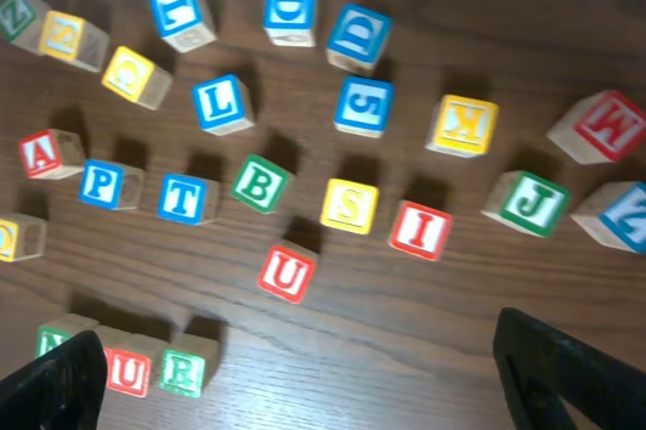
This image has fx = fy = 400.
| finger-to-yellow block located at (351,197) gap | 16 centimetres. |
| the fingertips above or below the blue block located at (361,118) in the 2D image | Below. |
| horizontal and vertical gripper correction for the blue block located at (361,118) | 4 centimetres to the right and 2 centimetres up. |
